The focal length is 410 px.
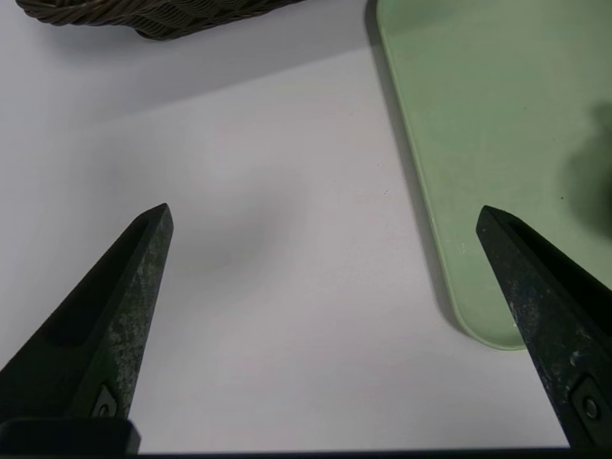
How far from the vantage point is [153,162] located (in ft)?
1.028

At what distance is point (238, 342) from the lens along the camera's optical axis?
29.3cm

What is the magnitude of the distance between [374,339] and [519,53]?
0.221 metres

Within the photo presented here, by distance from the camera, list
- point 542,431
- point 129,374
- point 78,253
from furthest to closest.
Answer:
1. point 78,253
2. point 542,431
3. point 129,374

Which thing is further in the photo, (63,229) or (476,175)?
(63,229)

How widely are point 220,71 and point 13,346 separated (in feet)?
0.886

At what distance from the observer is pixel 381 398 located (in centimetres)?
27.8

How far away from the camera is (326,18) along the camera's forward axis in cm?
30.7

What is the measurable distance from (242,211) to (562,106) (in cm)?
23.1

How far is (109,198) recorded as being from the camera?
12.41 inches

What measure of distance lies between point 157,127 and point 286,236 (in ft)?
0.438

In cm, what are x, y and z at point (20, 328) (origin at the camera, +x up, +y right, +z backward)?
(-7.8, -22.5, -31.5)

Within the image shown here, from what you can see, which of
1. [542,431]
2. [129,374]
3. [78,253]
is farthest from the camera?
[78,253]

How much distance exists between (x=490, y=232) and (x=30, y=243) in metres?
0.340

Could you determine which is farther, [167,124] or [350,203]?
[167,124]

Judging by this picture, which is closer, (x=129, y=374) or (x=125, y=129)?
(x=129, y=374)

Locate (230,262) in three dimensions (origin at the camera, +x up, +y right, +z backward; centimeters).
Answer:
(-2.4, -5.5, -29.9)

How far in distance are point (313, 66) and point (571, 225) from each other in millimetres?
208

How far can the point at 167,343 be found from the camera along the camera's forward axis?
29.9 centimetres

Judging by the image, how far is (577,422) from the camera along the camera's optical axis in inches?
3.23

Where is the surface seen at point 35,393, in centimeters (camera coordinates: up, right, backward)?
(-2.6, -4.3, -6.3)

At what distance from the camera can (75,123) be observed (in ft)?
1.065

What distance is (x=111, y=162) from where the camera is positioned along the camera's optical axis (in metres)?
0.318
